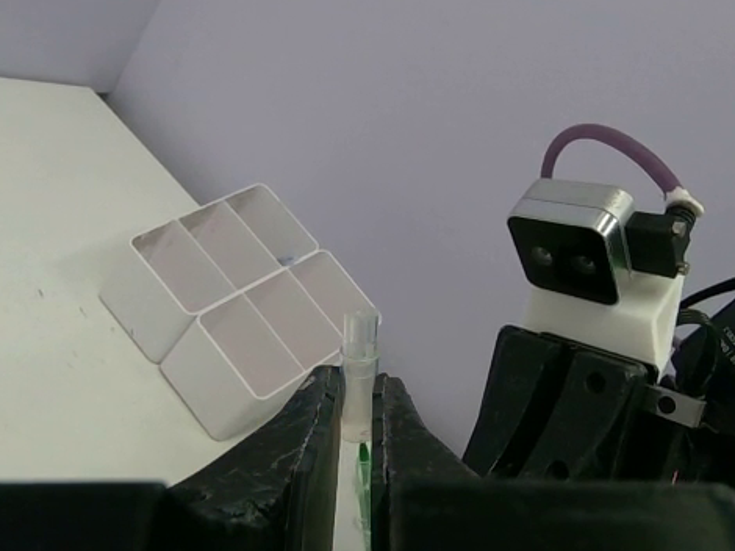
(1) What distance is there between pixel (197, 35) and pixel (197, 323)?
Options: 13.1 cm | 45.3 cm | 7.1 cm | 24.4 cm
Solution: 45.3 cm
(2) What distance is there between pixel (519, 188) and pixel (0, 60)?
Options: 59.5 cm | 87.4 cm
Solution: 59.5 cm
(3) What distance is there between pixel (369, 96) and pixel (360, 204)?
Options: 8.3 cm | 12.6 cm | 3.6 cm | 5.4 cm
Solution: 12.6 cm
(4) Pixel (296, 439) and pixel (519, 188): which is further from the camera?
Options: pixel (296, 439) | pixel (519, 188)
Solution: pixel (519, 188)
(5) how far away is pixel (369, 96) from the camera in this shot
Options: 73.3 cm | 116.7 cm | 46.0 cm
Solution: 73.3 cm
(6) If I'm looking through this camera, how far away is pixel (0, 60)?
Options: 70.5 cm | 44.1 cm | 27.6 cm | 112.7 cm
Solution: 70.5 cm
